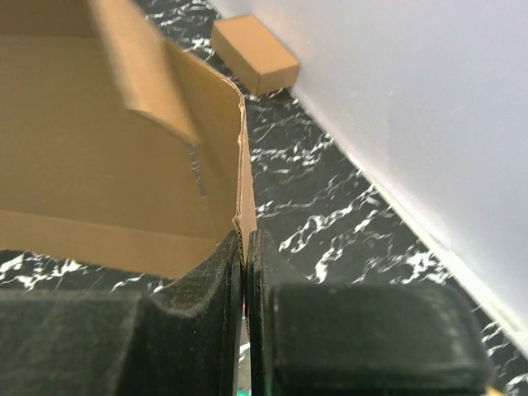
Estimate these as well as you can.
Input: the small cardboard box at (254, 54), width
[meters]
Output: approx. 0.11 metres
Input: What distance separates the small cardboard box at (254, 54) from the camera? [meters]
Output: approx. 0.61 metres
